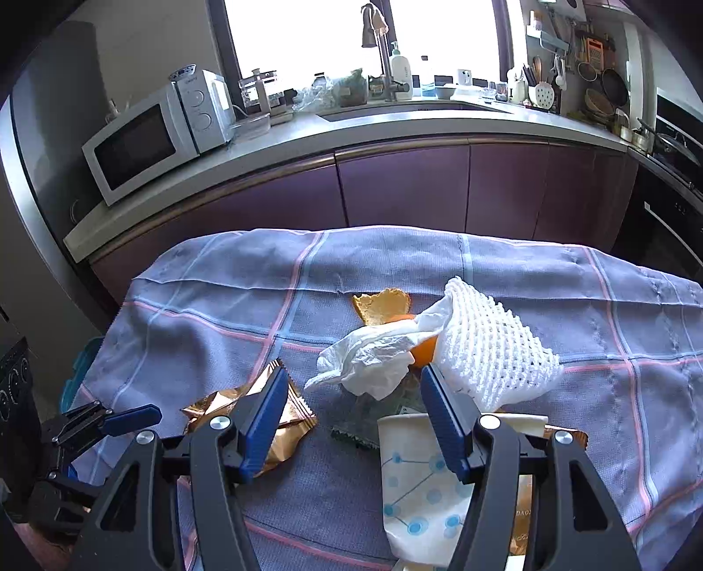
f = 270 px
Tell me how far into the scene pixel <345, 230> sits, measured from the camera. (Unit: centimetres) -> 31.3 cm
Range to the bag seen at <378, 356>? (Unit: centimetres) -> 14.0 cm
The flattened cup seen at <418, 483> and pixel <182, 365>: which one is nearer to the camera? -> the flattened cup seen at <418, 483>
closer one? pixel <517, 288> / pixel <373, 215> -> pixel <517, 288>
Give me the range from the camera to the microwave seen at <150, 141>. (Unit: centimetres) -> 47.3 cm
